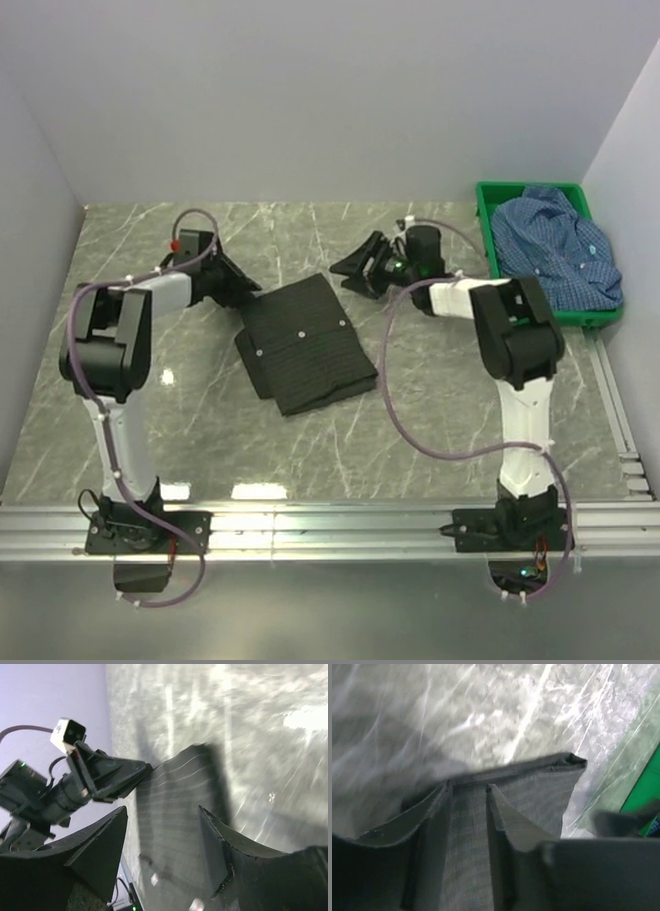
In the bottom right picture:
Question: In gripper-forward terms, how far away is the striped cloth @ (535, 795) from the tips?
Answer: Around 4.3 cm to go.

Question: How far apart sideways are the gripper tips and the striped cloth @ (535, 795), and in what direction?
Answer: Should be 5.8 cm right.

